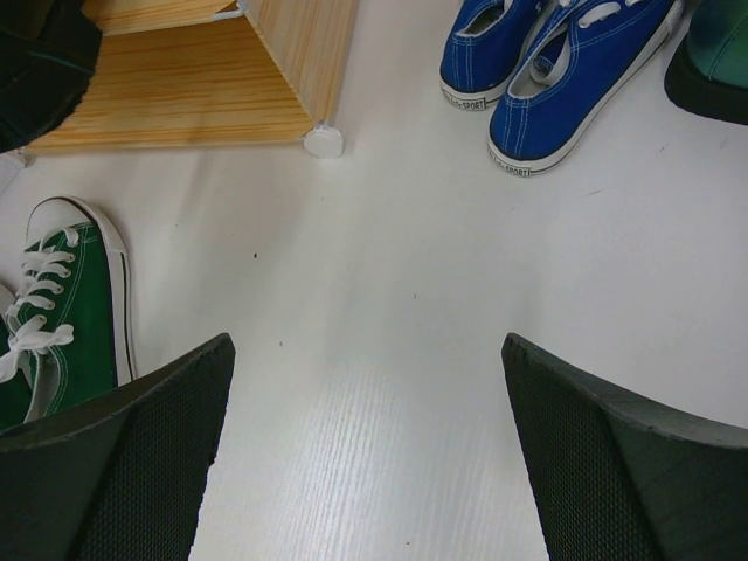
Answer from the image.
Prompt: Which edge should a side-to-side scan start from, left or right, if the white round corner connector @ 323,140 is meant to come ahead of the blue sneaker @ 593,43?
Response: left

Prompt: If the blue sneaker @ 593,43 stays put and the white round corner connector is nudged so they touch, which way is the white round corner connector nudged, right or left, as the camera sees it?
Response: right

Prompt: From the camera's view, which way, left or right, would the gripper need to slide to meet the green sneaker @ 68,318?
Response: left

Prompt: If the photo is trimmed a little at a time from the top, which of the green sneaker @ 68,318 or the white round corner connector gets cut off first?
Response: the white round corner connector

